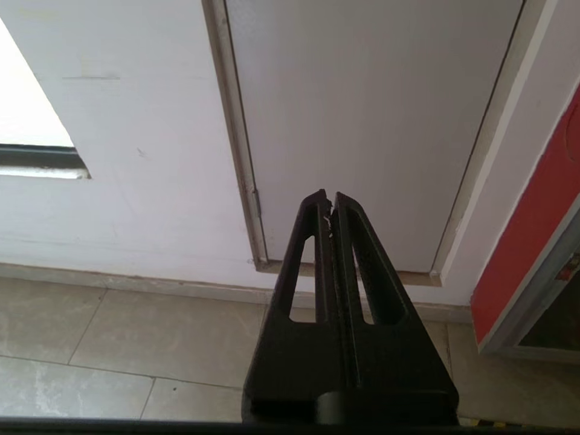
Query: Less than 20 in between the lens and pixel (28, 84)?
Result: no
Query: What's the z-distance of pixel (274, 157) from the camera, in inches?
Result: Maybe 37.3 in.
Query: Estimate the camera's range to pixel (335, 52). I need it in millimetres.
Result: The camera is 738 mm from pixel (335, 52).
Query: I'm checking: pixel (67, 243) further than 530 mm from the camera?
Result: yes
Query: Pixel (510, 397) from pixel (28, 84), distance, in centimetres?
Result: It comes to 150.9 cm.
